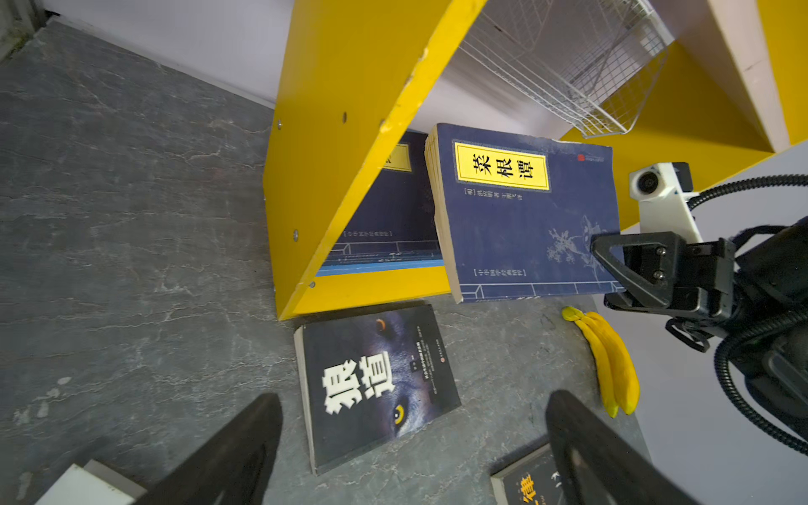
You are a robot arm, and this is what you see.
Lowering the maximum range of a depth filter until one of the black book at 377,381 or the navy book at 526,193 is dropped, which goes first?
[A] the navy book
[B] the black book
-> [B] the black book
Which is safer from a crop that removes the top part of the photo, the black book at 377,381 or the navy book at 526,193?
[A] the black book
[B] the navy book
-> [A] the black book
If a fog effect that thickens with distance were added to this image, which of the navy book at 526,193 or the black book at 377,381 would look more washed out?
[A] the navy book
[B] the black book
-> [B] the black book
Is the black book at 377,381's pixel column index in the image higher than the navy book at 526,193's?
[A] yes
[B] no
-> [B] no
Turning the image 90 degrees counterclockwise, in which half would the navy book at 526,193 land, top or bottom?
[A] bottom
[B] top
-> [B] top
